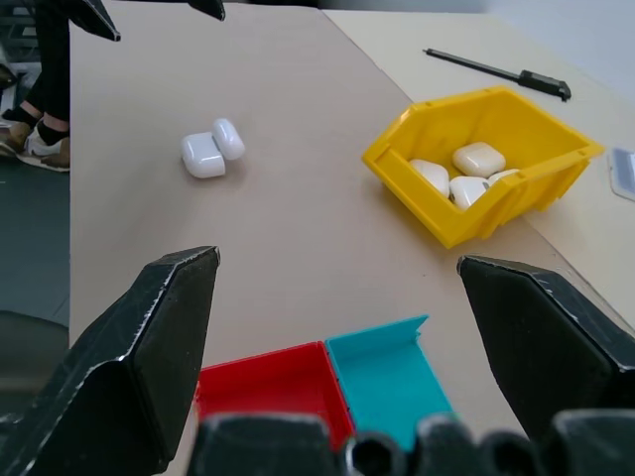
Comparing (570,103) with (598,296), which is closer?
(598,296)

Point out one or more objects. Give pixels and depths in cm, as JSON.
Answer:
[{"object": "white case", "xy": [212, 148], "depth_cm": 34.2}]

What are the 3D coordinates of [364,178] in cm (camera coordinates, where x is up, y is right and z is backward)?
(5.5, 5.1, -37.9)

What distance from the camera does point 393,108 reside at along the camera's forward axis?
19.05 inches

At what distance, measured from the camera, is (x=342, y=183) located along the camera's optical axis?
1.216 feet

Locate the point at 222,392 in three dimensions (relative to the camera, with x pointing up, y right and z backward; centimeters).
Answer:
(-8.6, -4.9, -21.4)

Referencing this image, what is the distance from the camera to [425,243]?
0.333 m

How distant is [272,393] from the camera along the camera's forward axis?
218 millimetres

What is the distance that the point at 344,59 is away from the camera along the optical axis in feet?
1.872

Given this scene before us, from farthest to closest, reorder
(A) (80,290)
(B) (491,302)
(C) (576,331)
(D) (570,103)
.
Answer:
(D) (570,103)
(A) (80,290)
(B) (491,302)
(C) (576,331)

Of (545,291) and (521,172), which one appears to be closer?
(545,291)

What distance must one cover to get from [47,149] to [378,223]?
1256 millimetres

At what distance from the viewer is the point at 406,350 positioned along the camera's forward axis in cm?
25.2

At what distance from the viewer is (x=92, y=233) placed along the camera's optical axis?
29.2cm

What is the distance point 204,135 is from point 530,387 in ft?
1.099

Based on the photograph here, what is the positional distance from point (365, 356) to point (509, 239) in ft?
0.625

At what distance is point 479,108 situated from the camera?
38.6 cm
